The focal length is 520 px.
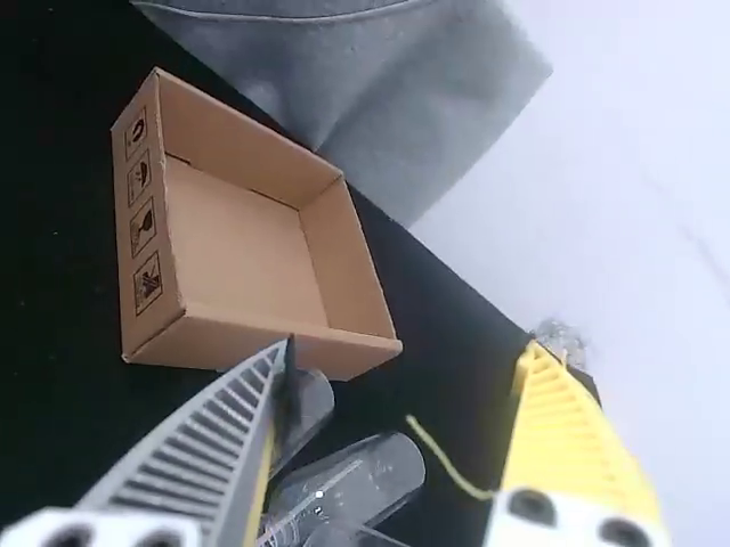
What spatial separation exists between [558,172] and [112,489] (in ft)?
2.151

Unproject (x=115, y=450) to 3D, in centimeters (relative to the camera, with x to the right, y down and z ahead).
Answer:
(-9.8, 7.5, 21.4)

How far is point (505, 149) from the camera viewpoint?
609 millimetres

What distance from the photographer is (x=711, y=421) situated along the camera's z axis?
701mm

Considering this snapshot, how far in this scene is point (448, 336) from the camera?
50.1 centimetres

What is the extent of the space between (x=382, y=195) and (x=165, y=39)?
0.260m

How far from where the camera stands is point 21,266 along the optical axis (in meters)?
0.225

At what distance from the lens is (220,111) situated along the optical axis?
32.7 centimetres

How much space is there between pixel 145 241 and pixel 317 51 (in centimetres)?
25.1

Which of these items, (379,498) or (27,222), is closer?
(27,222)

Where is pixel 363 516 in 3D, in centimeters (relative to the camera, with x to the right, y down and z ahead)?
(0.5, 13.0, 27.3)

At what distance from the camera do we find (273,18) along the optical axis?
0.397 meters

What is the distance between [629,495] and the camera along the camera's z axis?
86mm

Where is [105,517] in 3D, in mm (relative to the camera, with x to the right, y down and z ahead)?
(-32, 32, 67)

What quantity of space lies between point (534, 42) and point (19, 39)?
415 millimetres

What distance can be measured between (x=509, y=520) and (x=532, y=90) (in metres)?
0.521

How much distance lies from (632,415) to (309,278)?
0.620 metres

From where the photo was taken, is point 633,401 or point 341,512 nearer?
point 341,512

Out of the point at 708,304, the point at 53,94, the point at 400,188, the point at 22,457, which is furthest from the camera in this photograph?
the point at 708,304

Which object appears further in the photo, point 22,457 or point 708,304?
point 708,304

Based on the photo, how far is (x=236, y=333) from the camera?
24.4 cm

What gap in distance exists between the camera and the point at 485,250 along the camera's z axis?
0.742 m

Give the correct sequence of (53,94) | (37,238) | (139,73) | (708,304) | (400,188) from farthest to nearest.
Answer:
(708,304) → (400,188) → (139,73) → (53,94) → (37,238)
